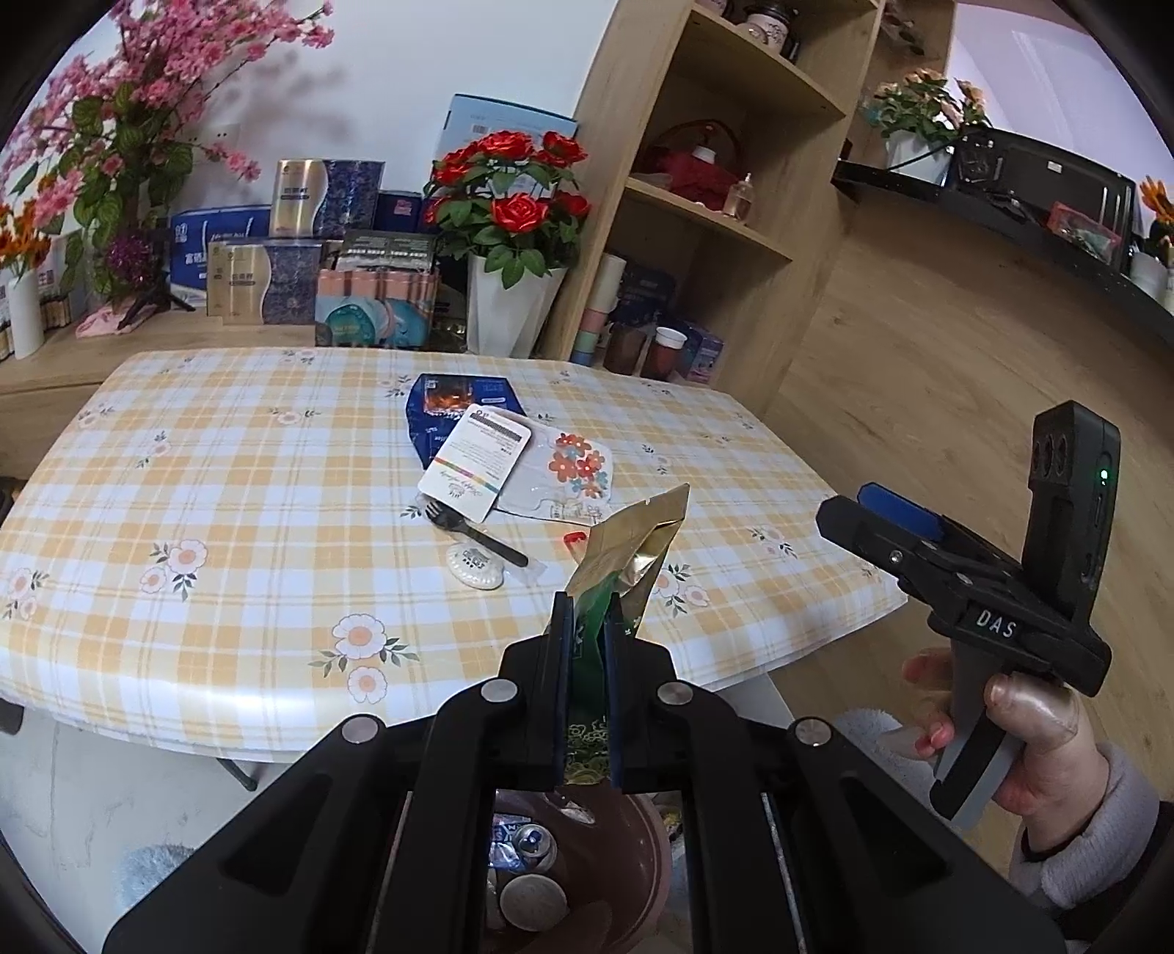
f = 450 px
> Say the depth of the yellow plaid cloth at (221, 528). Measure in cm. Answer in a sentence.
The distance from the camera to the yellow plaid cloth at (221, 528) is 29.3cm.
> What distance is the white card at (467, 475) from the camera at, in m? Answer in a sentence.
The depth of the white card at (467, 475) is 0.407m.
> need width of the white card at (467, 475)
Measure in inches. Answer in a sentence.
From the image, the width of the white card at (467, 475) is estimated at 2.7in.
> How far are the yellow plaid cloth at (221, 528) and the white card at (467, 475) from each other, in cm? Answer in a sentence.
The distance from the yellow plaid cloth at (221, 528) to the white card at (467, 475) is 23.5cm.
